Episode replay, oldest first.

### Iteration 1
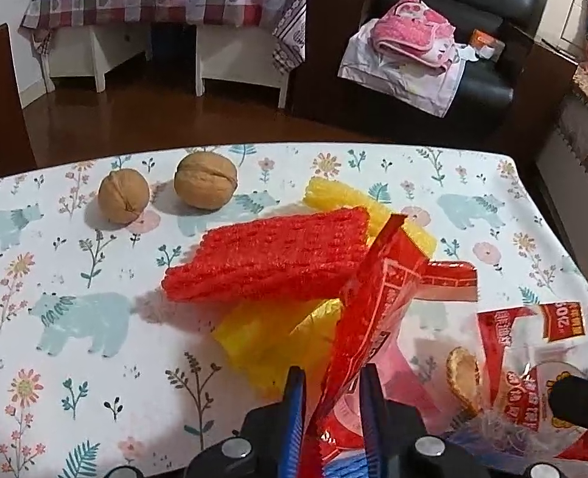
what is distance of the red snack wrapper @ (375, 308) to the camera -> 104 mm
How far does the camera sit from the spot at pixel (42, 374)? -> 147 mm

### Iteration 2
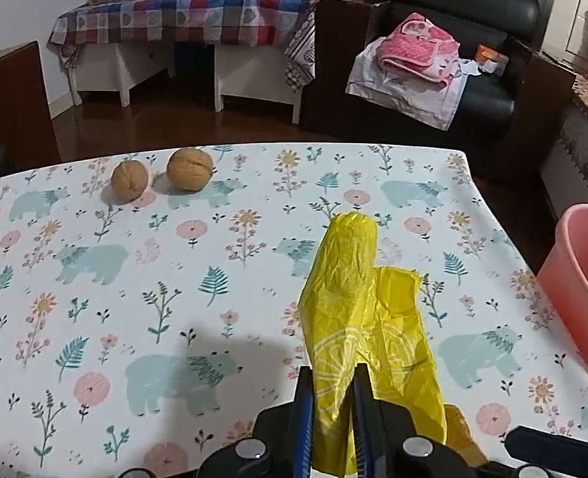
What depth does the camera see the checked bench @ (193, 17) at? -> 1239 mm
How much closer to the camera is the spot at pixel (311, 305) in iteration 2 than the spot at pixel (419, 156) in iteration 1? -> 168 mm
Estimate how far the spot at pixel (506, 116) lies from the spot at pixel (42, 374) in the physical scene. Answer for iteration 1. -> 1334 mm
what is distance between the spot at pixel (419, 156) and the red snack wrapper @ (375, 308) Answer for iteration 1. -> 223 mm
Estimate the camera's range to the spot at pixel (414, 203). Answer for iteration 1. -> 264 mm
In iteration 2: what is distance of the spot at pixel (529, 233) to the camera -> 1078 mm
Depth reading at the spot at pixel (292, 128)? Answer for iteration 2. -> 1472 mm
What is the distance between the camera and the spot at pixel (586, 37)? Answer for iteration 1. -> 1157 mm
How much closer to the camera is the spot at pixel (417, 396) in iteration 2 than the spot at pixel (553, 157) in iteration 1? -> 931 mm
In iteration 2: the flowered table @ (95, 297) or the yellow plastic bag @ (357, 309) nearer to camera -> the yellow plastic bag
